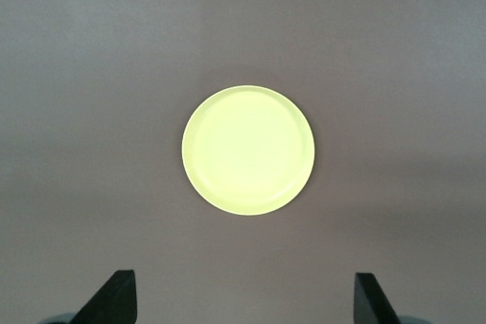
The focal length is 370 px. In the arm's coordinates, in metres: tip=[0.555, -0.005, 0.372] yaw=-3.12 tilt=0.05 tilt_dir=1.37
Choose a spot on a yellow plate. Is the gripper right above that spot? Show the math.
Yellow plate: pixel (248, 140)
Going straight down, the gripper lands at: (266, 146)
Offset right in the picture ≈ -0.025 m
Offset up in the picture ≈ 0.009 m
Picture right, in the arm's axes = (cos(yaw), sin(yaw)) = (cos(-3.12), sin(-3.12)) = (-1.000, -0.022)
Picture up, in the arm's axes = (-sin(yaw), cos(yaw)) = (0.022, -1.000)
Move = offset right × picture right + offset up × picture up = -0.025 × (-1.000, -0.022) + 0.009 × (0.022, -1.000) = (0.025, -0.008) m
Goal = tip + move = (0.555, -0.005) + (0.025, -0.008) = (0.580, -0.013) m
Distance to move = √(0.025² + (-0.008)²) = 0.026 m
Lined up (within 0.02 m)? 0.026 ≥ 0.02, so no
